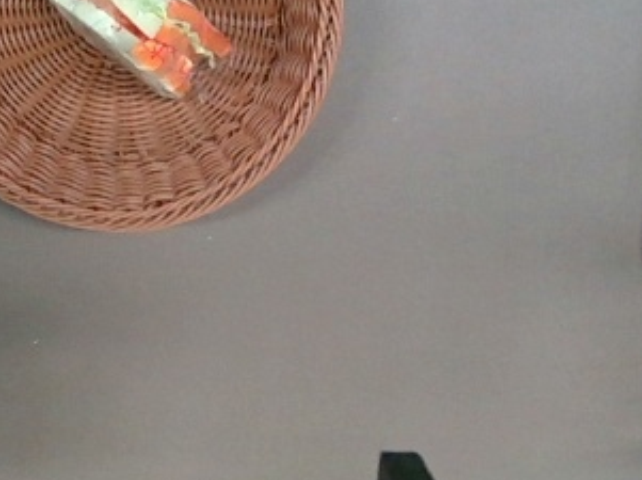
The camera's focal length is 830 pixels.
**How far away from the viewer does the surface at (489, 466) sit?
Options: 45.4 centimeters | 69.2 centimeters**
69.2 centimeters

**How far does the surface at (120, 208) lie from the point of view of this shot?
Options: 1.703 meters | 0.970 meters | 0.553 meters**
0.553 meters

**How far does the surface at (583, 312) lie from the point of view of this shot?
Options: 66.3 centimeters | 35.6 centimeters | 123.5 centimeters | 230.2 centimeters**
66.3 centimeters

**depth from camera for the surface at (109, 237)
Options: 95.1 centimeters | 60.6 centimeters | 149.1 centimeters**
60.6 centimeters

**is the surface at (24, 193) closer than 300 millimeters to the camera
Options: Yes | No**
No

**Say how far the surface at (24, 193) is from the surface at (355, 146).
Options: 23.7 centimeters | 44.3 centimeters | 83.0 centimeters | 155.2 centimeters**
23.7 centimeters

